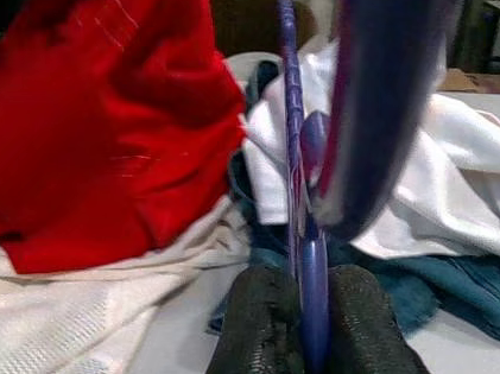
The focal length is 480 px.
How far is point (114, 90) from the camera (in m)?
0.30
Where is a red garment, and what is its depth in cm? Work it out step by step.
Position in the image: (82, 133)
Opposite edges: (25, 9), (107, 262)
Apparent size = √((107 − 25)² + (262 − 9)²) = 266 px
Physical size ≈ 16.5 cm
Depth = focal length × physical size / apparent size = 480 × 16.5 / 266 = 29.8 cm
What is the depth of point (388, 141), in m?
0.05
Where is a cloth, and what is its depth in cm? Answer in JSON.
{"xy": [11, 361], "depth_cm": 24.1}
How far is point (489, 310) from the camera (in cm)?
28.8
